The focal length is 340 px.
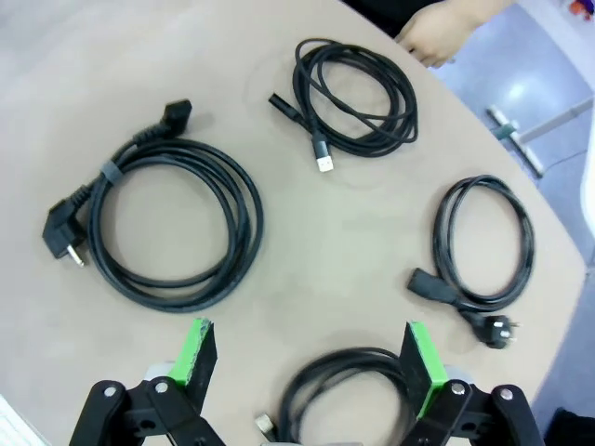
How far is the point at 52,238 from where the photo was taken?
0.226m

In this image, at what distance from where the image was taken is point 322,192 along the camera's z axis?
311mm

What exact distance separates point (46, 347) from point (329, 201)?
0.307 metres

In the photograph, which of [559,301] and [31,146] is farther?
[559,301]

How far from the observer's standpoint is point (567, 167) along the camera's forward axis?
63.85 inches

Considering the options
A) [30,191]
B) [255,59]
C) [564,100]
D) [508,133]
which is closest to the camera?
[30,191]

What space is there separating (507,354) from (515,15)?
2822 mm

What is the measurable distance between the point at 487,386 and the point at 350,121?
0.338 m

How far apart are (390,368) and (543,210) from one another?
0.309 m

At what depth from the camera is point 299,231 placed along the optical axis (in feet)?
0.987

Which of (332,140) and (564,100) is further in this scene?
(564,100)

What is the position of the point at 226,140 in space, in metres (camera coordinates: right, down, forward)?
(-0.067, -0.083, 0.300)

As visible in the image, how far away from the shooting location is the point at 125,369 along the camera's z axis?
250mm

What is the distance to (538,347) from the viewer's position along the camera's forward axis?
0.342m

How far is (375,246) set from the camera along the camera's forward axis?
1.030 ft

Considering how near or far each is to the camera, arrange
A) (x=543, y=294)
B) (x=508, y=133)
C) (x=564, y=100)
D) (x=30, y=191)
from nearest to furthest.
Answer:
(x=30, y=191), (x=543, y=294), (x=508, y=133), (x=564, y=100)

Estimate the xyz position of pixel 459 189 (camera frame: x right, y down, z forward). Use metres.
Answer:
(0.181, -0.046, 0.345)

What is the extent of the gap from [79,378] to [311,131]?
12.58 inches

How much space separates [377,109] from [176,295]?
275 mm

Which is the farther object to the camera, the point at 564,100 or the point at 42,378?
the point at 564,100

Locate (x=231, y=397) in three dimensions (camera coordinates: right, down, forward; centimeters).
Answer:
(-5.8, 14.7, 26.6)

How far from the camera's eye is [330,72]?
0.336 m

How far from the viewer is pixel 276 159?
0.307 meters
